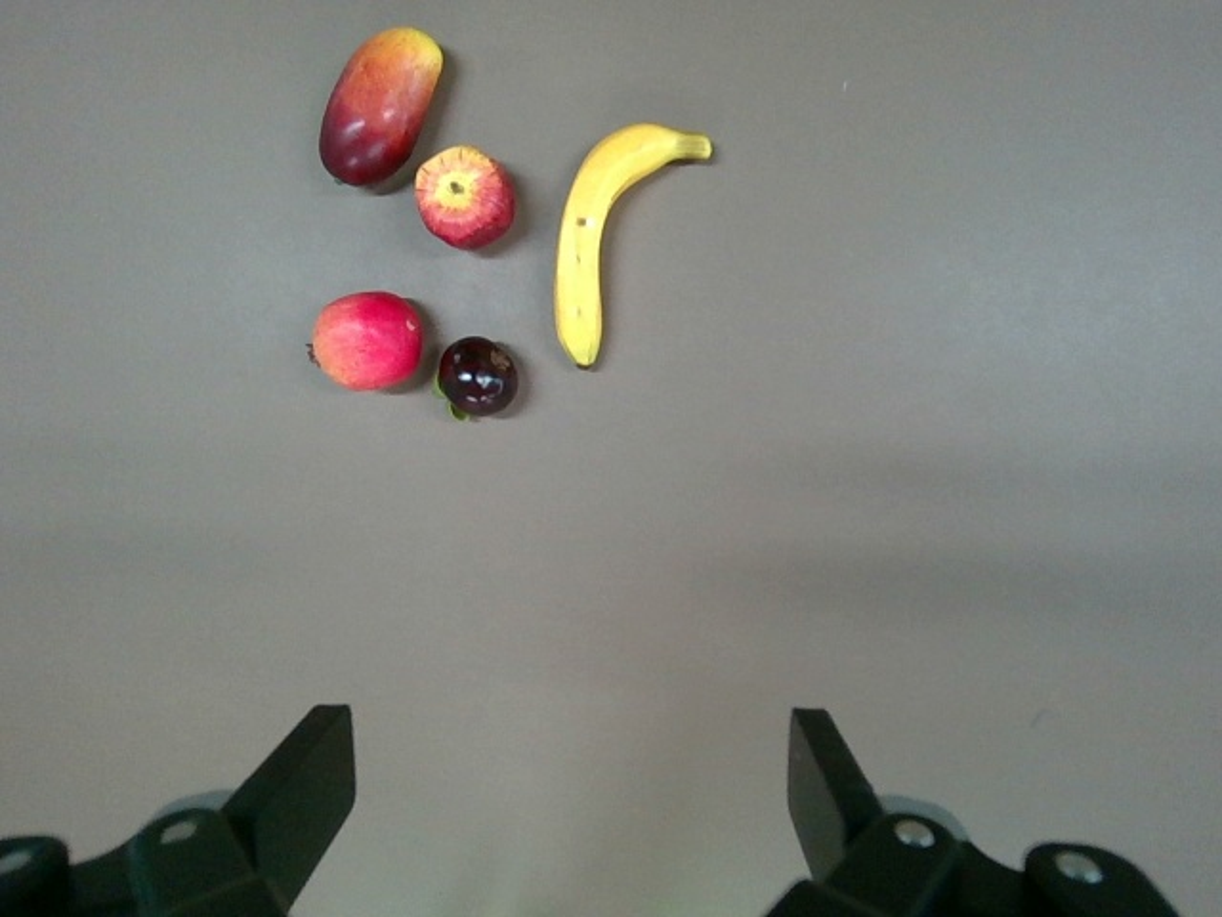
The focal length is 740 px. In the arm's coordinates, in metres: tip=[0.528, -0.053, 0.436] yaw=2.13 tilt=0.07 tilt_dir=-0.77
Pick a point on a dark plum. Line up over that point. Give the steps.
Dark plum: at (478, 373)
Where the gripper would land: (641, 486)
Offset right in the image ≈ -0.117 m
Offset up in the image ≈ 0.092 m
Image right, in the arm's axes = (cos(yaw), sin(yaw)) = (cos(2.13), sin(2.13)) = (-0.531, 0.848)
Image up, in the arm's axes = (-sin(yaw), cos(yaw)) = (-0.848, -0.531)
Move = offset right × image right + offset up × image up = -0.117 × (-0.531, 0.848) + 0.092 × (-0.848, -0.531) = (-0.016, -0.148) m
Target = tip + move = (0.528, -0.053) + (-0.016, -0.148) = (0.512, -0.201) m
Length of the move = √((-0.016)² + (-0.148)²) = 0.149 m
Lined up before moving (within 0.02 m)? 0.149 ≥ 0.02, so no
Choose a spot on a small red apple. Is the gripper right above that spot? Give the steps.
Small red apple: at (464, 190)
Where the gripper would land: (641, 486)
Offset right in the image ≈ -0.118 m
Offset up in the image ≈ 0.219 m
Image right, in the arm's axes = (cos(yaw), sin(yaw)) = (cos(2.13), sin(2.13)) = (-0.531, 0.848)
Image up, in the arm's axes = (-sin(yaw), cos(yaw)) = (-0.848, -0.531)
Move = offset right × image right + offset up × image up = -0.118 × (-0.531, 0.848) + 0.219 × (-0.848, -0.531) = (-0.123, -0.216) m
Target = tip + move = (0.528, -0.053) + (-0.123, -0.216) = (0.405, -0.269) m
Length of the move = √((-0.123)² + (-0.216)²) = 0.249 m
Lined up (within 0.02 m)? 0.249 ≥ 0.02, so no
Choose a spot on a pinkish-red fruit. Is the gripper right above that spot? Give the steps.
Pinkish-red fruit: at (367, 344)
Where the gripper would land: (641, 486)
Offset right in the image ≈ -0.194 m
Offset up in the image ≈ 0.114 m
Image right, in the arm's axes = (cos(yaw), sin(yaw)) = (cos(2.13), sin(2.13)) = (-0.531, 0.848)
Image up, in the arm's axes = (-sin(yaw), cos(yaw)) = (-0.848, -0.531)
Move = offset right × image right + offset up × image up = -0.194 × (-0.531, 0.848) + 0.114 × (-0.848, -0.531) = (0.006, -0.225) m
Target = tip + move = (0.528, -0.053) + (0.006, -0.225) = (0.534, -0.278) m
Length of the move = √(0.006² + (-0.225)²) = 0.225 m
Lined up (within 0.02 m)? 0.225 ≥ 0.02, so no
